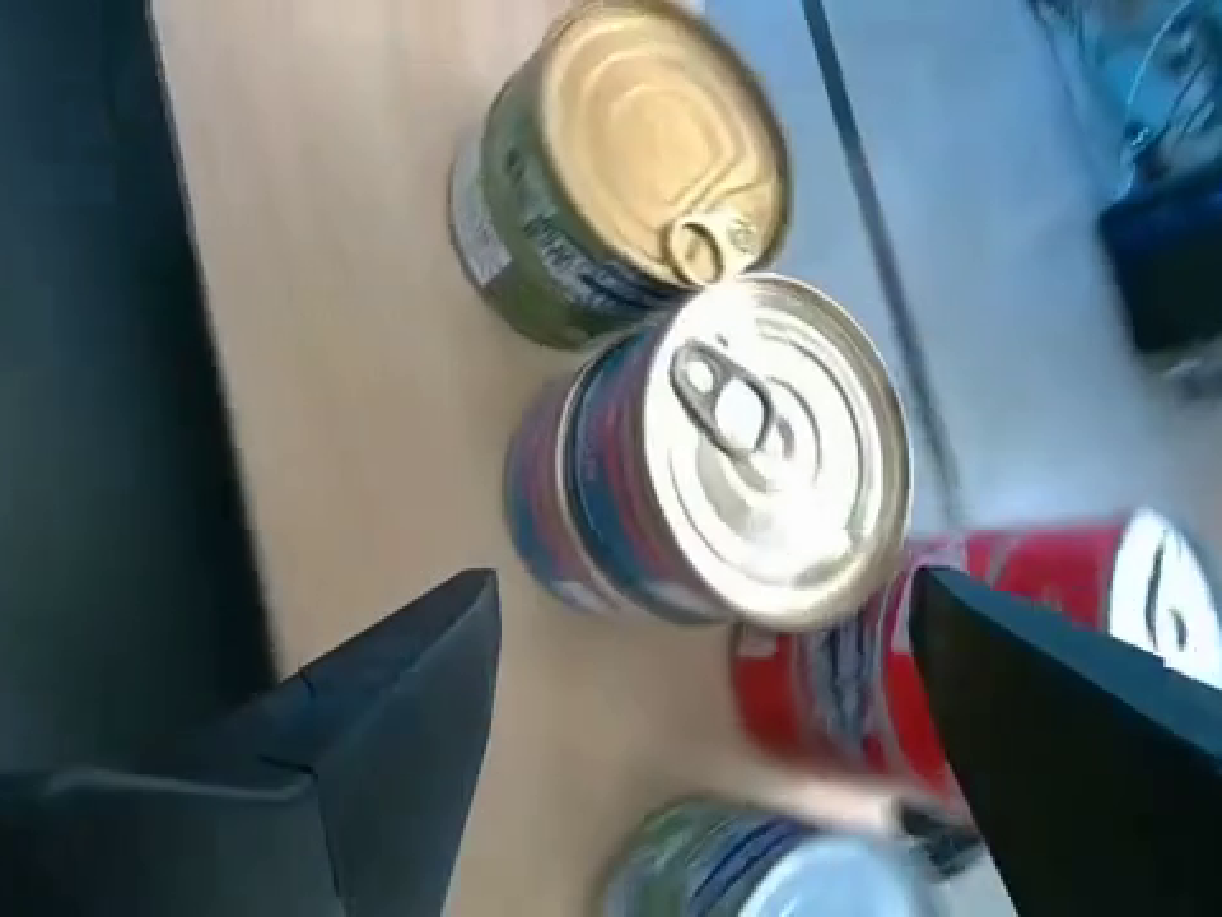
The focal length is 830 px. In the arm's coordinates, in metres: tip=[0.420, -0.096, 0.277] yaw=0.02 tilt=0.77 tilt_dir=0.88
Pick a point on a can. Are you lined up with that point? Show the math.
Can: at (619, 187)
Spot straight below the gripper: (394, 611)
Offset right in the picture: about 0.033 m
Offset up in the picture: about 0.107 m
Picture right, in the arm's axes = (cos(yaw), sin(yaw)) = (cos(0.02), sin(0.02)) = (1.000, 0.020)
Picture up, in the arm's axes = (-sin(yaw), cos(yaw)) = (-0.020, 1.000)
Move = offset right * picture right + offset up * picture up = 0.033 * (1.000, 0.020) + 0.107 * (-0.020, 1.000) = (0.031, 0.108) m
Goal = tip + move = (0.420, -0.096) + (0.031, 0.108) = (0.451, 0.012) m
Length of the move = sqrt(0.031^2 + 0.108^2) = 0.112 m
Lined up (within 0.02 m)? 0.112 >= 0.02, so no
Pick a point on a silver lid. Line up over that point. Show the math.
Silver lid: at (772, 421)
Spot straight below the gripper: (394, 611)
Offset right in the picture: about 0.068 m
Offset up in the picture: about 0.047 m
Picture right, in the arm's axes = (cos(yaw), sin(yaw)) = (cos(0.02), sin(0.02)) = (1.000, 0.020)
Picture up, in the arm's axes = (-sin(yaw), cos(yaw)) = (-0.020, 1.000)
Move = offset right * picture right + offset up * picture up = 0.068 * (1.000, 0.020) + 0.047 * (-0.020, 1.000) = (0.067, 0.048) m
Goal = tip + move = (0.420, -0.096) + (0.067, 0.048) = (0.487, -0.048) m
Length of the move = sqrt(0.067^2 + 0.048^2) = 0.082 m
Lined up before the move (within 0.02 m)? 0.082 >= 0.02, so no
